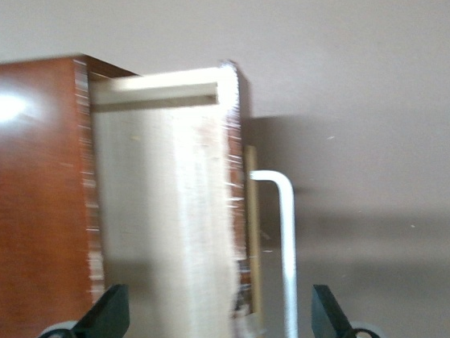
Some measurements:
Pick the farther one: the spot at 48,30 or the spot at 363,276.
Answer:
the spot at 48,30
Camera-to-spot at 54,245 range, in centimeters?
Answer:
23.9 cm
quick q: the spot at 45,268 under 10 cm from the cam? Write 1 for yes and 0 for no.
Answer:
0
how far apart the spot at 45,268 and the spot at 396,72
Give it in centimeters.
Answer:
39.8 cm
